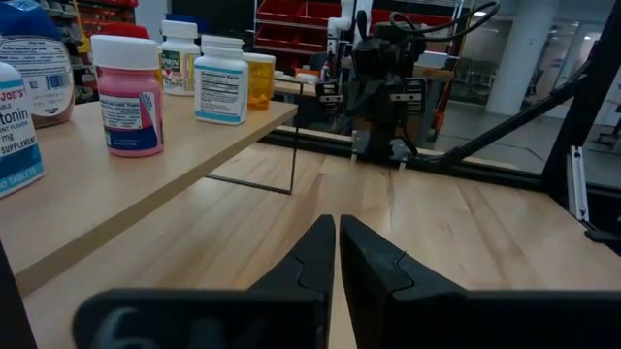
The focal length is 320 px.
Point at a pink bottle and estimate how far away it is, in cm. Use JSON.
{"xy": [129, 97], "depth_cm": 20.5}
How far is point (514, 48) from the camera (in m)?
4.315
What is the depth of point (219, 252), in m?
0.361
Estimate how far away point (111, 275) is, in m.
0.307
